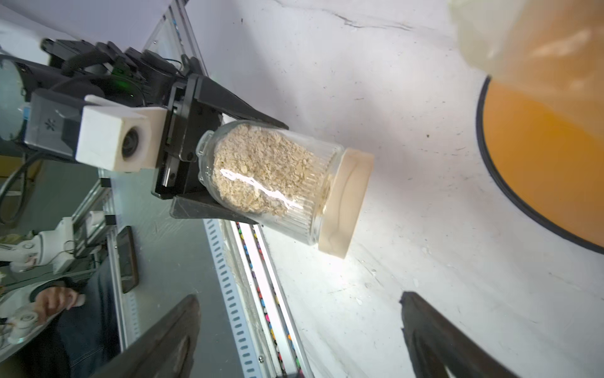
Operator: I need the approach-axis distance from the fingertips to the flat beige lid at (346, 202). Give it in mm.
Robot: 49 mm
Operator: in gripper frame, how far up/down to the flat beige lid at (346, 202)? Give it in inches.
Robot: up 0.8 in
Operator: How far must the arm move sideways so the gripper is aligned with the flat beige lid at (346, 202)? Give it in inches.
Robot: right 1.1 in
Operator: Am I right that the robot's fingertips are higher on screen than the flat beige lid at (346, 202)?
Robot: no
